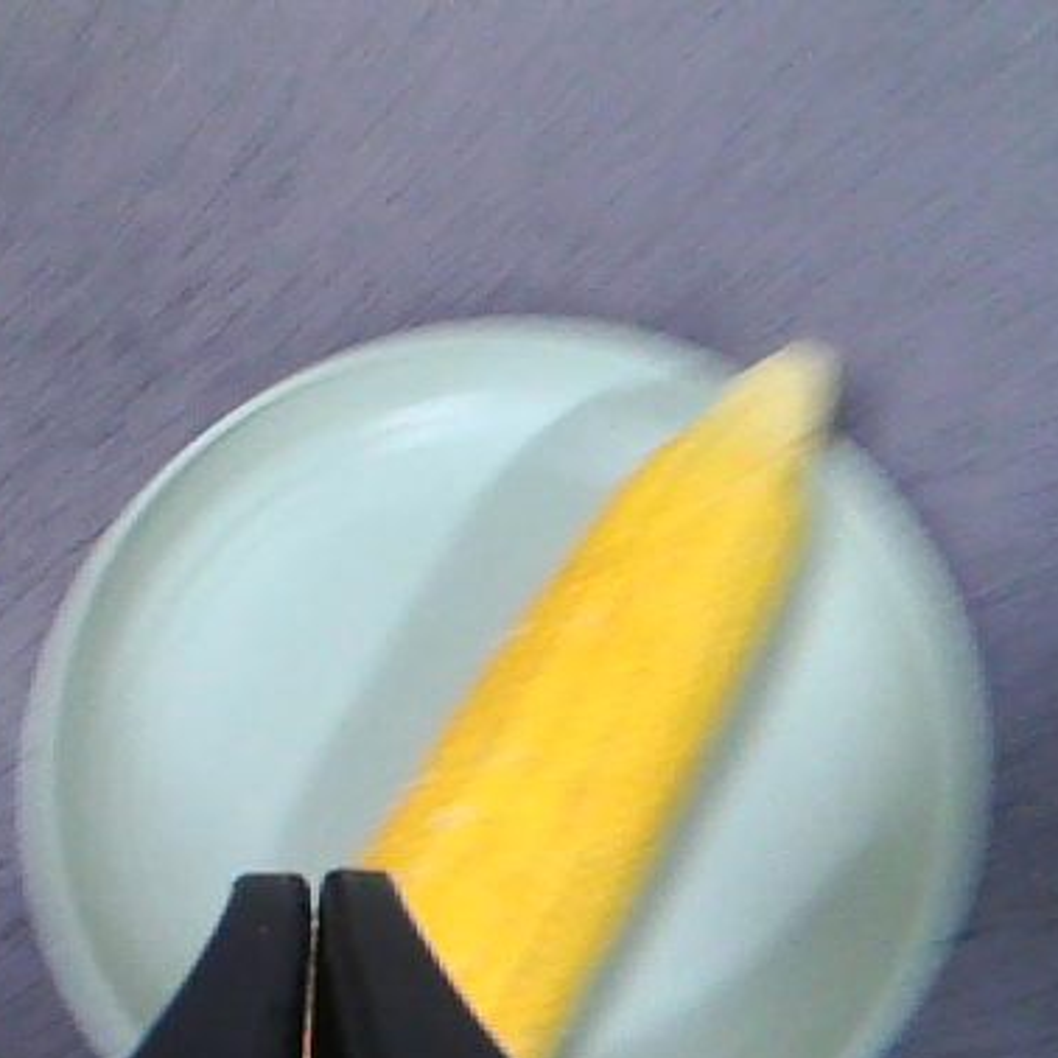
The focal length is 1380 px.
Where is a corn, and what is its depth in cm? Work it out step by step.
Location: (527, 832)
Edges: (514, 629), (716, 733)
Size in pixels = √((716 − 514)² + (733 − 629)²) = 227 px
Actual size ≈ 4.2 cm
Distance = focal length × actual size ÷ size in pixels = 1380 × 4.2 ÷ 227 = 25.5 cm
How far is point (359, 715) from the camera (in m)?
0.30
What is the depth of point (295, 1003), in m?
0.09
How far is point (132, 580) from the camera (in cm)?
30.1
